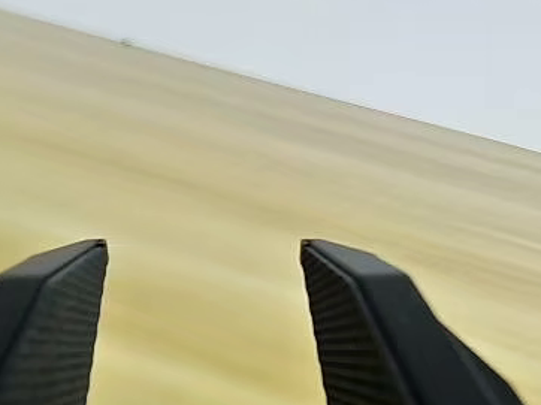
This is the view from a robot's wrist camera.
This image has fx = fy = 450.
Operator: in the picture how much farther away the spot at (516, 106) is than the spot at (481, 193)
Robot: around 174 mm
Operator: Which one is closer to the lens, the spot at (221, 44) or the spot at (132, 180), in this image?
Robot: the spot at (132, 180)
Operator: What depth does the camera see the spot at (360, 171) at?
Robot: around 444 mm
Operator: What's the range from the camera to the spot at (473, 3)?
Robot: around 596 mm
